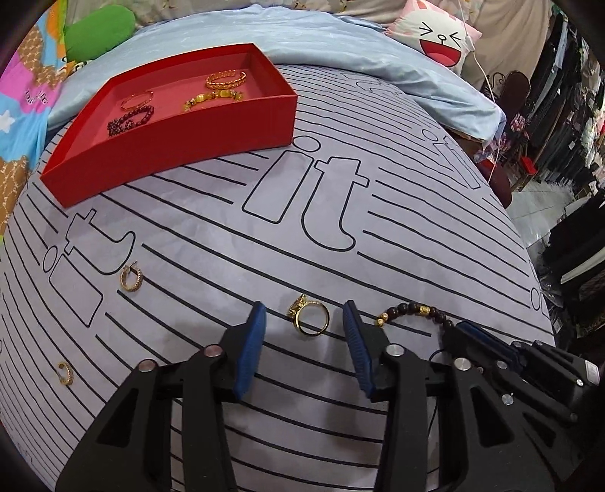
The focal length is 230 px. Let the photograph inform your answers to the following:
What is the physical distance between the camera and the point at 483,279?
0.501 ft

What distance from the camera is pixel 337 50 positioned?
1.047 ft

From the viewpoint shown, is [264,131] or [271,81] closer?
[264,131]

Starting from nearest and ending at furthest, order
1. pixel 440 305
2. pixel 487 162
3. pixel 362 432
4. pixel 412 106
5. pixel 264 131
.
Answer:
pixel 362 432 < pixel 440 305 < pixel 264 131 < pixel 412 106 < pixel 487 162

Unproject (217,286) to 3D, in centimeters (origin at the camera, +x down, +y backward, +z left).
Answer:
(2.4, -13.0, 5.0)

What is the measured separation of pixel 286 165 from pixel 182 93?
0.715 feet

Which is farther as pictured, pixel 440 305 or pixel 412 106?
pixel 412 106

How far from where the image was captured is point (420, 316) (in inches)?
5.28

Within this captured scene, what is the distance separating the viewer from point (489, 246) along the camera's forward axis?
6.74 inches

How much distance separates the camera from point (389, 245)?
15.7 centimetres

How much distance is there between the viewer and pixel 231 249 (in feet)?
0.47

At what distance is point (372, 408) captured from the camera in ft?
0.34

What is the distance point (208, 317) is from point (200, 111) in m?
0.14

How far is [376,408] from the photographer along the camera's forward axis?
0.345ft

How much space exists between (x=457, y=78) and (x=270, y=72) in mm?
752

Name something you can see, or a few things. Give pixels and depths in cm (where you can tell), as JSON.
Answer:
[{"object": "gold ring", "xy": [310, 318]}, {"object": "red tray", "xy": [182, 129], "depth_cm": 13.8}]

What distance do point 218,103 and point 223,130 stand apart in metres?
0.11

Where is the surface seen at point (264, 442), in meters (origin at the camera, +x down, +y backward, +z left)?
(0.106, -0.090, 0.021)
